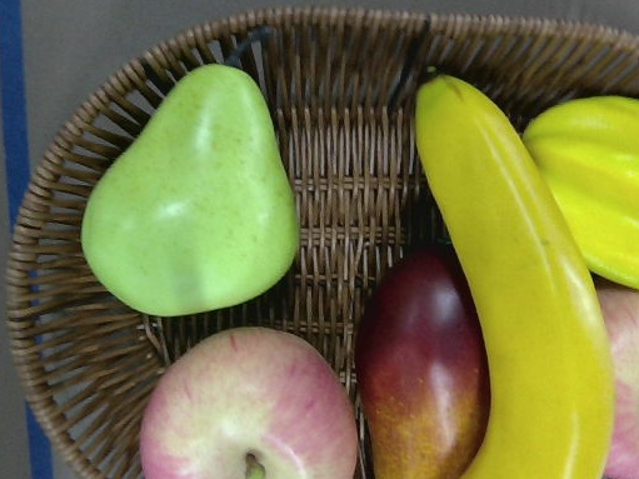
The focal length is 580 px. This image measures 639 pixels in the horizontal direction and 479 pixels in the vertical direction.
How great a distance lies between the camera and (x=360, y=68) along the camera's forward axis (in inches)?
8.80

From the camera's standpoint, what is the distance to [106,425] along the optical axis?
9.43 inches

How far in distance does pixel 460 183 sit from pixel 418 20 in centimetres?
5.9

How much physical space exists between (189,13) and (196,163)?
0.284 ft

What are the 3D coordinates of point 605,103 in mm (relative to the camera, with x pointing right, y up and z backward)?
(107, 51, -218)

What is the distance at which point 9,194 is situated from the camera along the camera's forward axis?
244mm

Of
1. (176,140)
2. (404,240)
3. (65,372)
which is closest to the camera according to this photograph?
(176,140)

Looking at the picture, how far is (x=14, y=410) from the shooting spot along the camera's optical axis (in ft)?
0.867

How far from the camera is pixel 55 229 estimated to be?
0.220m

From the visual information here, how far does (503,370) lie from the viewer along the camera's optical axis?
18.8cm

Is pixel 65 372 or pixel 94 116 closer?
pixel 94 116

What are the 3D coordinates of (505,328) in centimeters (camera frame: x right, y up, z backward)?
(6.0, -2.8, -18.6)

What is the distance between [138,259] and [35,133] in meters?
0.097

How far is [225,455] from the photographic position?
18.9 centimetres

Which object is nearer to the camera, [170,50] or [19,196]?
[170,50]

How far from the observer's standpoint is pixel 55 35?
233 millimetres

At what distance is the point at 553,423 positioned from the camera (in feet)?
0.592

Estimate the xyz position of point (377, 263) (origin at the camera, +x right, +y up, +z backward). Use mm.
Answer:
(25, -11, -257)

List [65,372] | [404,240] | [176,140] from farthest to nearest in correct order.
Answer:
[404,240]
[65,372]
[176,140]

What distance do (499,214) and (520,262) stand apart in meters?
0.017

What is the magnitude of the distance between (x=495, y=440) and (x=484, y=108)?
11.1 cm

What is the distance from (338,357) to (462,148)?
113mm

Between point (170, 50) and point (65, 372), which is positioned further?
point (65, 372)
